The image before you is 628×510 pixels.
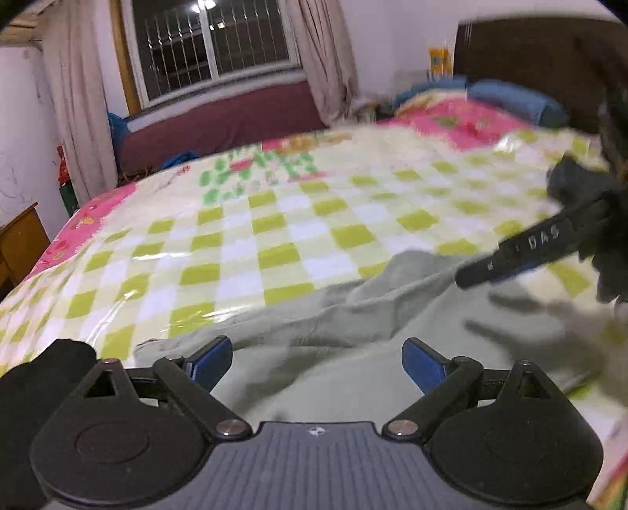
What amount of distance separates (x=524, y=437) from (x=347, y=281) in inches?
10.86

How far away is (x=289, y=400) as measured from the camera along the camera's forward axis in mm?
182

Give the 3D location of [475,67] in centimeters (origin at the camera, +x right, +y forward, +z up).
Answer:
(76.5, 100.1, 99.6)

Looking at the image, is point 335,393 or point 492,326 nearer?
point 335,393

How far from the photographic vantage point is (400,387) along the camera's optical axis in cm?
19.0

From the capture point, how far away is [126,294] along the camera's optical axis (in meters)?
0.347

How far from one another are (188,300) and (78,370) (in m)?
0.157

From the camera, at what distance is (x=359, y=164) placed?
2.265ft

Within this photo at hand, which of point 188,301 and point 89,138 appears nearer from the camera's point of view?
point 188,301

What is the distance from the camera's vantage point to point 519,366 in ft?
0.266

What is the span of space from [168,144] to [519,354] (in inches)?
88.03

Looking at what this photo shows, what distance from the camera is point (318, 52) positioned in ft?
5.450

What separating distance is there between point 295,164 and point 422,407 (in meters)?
0.744

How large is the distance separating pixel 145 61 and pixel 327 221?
253.3cm

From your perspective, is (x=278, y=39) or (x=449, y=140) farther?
(x=278, y=39)

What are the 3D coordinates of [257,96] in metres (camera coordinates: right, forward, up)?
(-0.424, 1.792, 1.262)

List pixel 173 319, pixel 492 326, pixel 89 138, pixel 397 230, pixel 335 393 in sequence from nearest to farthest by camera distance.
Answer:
1. pixel 335 393
2. pixel 492 326
3. pixel 173 319
4. pixel 397 230
5. pixel 89 138

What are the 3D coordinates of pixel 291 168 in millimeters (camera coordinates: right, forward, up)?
(-66, 712, 268)

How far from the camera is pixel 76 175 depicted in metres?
1.562

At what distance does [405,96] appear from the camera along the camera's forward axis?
135.1 centimetres

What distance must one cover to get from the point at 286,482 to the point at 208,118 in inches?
87.34

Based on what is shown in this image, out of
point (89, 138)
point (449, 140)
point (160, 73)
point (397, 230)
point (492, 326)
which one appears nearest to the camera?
point (492, 326)

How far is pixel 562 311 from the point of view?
221 millimetres
